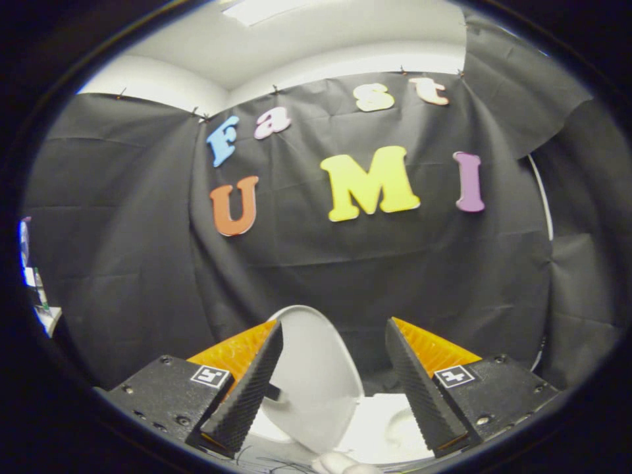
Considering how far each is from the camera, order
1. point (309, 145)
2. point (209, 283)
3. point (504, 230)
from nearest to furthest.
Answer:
1. point (504, 230)
2. point (309, 145)
3. point (209, 283)

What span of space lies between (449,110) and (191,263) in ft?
5.622

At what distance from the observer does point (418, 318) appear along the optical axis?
81.8 cm

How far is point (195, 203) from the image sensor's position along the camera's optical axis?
1.115 metres

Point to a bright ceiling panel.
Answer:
[259, 10]

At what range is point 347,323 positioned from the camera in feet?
3.029

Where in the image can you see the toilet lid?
(315,375)

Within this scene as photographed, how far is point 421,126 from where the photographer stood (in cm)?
74.3

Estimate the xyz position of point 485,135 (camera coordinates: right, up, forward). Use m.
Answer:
(0.772, 0.561, 0.629)

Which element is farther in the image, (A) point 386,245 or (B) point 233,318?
(B) point 233,318

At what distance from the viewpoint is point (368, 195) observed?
2.804ft

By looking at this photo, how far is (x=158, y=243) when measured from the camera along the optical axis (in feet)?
3.009

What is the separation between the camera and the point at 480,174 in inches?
27.10

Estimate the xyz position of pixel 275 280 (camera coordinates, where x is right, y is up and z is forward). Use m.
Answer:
(-0.206, -0.249, 1.031)

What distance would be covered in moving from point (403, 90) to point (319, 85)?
46.4cm

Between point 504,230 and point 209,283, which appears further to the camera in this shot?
point 209,283

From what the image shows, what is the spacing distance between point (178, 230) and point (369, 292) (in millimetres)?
1106

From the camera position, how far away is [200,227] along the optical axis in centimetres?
110.8

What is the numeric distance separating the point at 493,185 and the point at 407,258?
0.567 metres

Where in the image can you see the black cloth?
(128,263)
